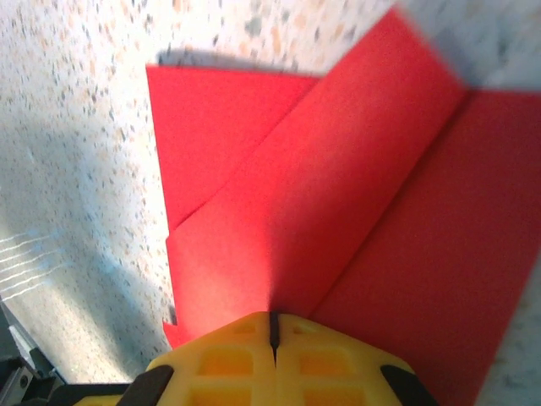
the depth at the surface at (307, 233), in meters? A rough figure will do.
Approx. 0.08 m
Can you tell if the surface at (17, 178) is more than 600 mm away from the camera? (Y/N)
N
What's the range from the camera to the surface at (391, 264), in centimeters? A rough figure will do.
Approx. 6 cm
